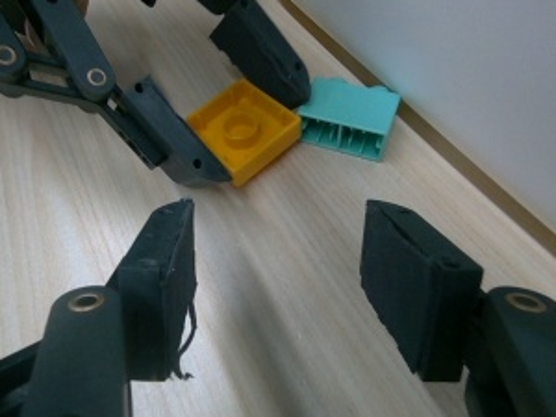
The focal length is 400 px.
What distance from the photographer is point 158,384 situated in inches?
4.44

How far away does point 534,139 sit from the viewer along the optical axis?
0.108 metres

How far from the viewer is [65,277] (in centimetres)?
13.1

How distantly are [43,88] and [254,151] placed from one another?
0.226 feet

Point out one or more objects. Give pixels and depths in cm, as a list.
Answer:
- teal brick (347,117): 13.8 cm

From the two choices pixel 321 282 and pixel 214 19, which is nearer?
pixel 321 282

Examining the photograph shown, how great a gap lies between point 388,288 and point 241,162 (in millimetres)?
74

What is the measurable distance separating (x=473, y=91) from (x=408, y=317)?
75mm

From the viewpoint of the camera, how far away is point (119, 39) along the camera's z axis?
0.632ft

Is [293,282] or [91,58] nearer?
[91,58]

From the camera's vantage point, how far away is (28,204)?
0.146m

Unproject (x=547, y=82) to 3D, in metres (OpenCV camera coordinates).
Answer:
(0.062, -0.029, 0.097)

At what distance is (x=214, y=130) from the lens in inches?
5.89

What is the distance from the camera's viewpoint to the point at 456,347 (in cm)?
7.1

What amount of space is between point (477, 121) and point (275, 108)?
2.55 inches

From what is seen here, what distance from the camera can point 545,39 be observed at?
9.2 centimetres

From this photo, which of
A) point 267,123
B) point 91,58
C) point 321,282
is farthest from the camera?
point 267,123

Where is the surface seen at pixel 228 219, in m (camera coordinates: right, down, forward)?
(-0.017, 0.004, 0.138)
